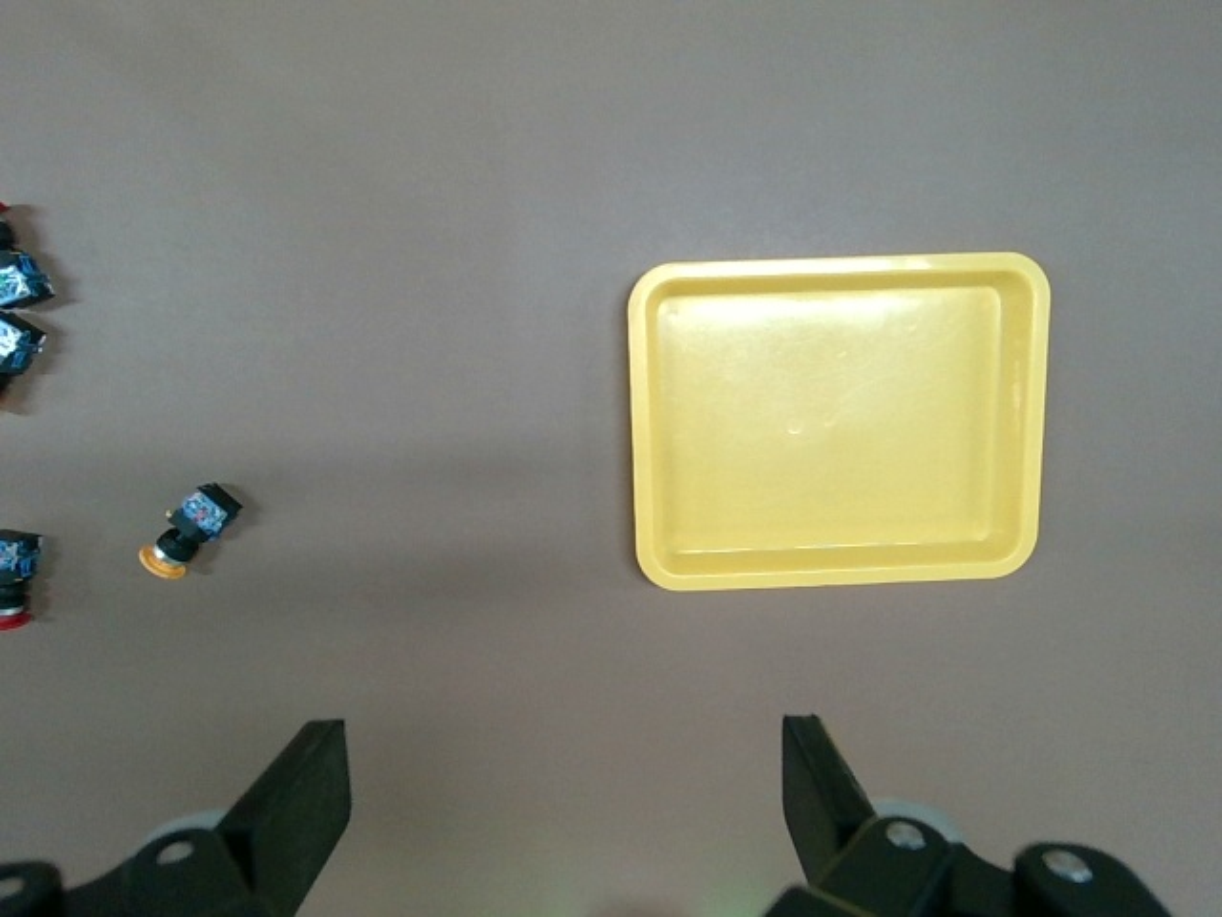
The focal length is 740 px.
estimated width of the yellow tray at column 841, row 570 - 33 cm
